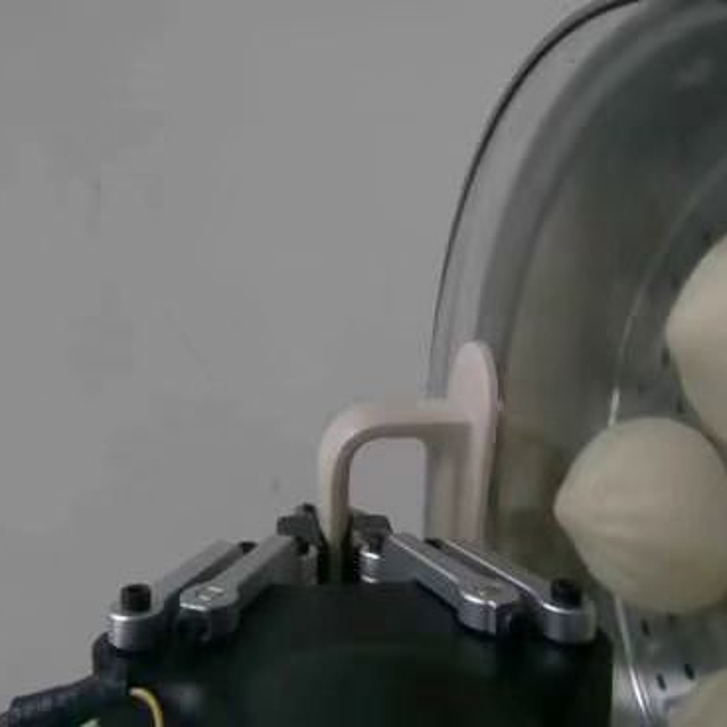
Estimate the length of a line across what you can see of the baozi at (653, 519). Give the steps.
Physical size ≈ 6.2 cm
Endpoints: (584, 563), (726, 473)
Apparent size = sqrt((726 - 584)^2 + (563 - 473)^2) = 168 px
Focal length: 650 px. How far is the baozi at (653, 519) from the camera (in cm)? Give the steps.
Depth = focal length * physical size / apparent size = 650 * 6.2 / 168 = 24.0 cm
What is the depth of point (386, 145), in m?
0.473
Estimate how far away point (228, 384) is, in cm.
49.8
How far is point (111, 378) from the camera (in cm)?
49.9
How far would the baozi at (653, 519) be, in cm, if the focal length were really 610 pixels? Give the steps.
Depth = focal length * physical size / apparent size = 610 * 6.2 / 168 = 22.5 cm
